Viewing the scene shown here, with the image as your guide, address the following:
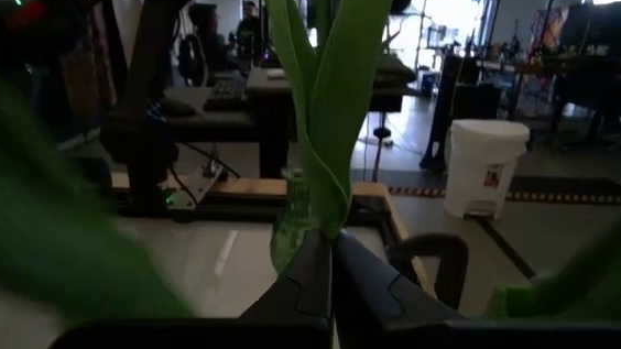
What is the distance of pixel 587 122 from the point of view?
12.915 ft

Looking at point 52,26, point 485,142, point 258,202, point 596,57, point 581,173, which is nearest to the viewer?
point 52,26

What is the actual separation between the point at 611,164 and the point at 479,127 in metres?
2.17

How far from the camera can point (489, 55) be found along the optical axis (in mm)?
4650

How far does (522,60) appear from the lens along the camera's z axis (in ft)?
14.28

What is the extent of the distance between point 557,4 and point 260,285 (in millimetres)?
5395

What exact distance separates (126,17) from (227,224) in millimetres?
4244

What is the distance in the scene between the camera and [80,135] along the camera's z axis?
11.254 ft

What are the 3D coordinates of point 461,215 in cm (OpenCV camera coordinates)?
(101.9, 27.6, 244.3)

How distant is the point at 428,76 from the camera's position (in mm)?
4800

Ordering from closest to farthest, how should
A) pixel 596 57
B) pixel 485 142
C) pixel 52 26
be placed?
pixel 52 26 < pixel 485 142 < pixel 596 57

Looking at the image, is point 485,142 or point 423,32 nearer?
point 485,142

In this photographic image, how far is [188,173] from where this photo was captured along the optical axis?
0.66 meters

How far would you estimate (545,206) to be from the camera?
2.65 meters

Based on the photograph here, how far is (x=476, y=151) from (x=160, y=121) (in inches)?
83.38

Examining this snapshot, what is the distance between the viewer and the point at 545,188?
290.9 centimetres

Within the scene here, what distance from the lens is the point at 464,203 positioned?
240.0 centimetres

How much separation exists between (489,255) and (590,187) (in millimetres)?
1602

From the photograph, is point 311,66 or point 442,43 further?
point 442,43

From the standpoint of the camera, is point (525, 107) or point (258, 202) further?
point (525, 107)

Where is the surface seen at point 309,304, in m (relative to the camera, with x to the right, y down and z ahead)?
(0.000, 0.023, 0.062)

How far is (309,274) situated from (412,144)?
398.6cm

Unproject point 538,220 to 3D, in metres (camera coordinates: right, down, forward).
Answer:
(1.538, 0.313, 2.448)
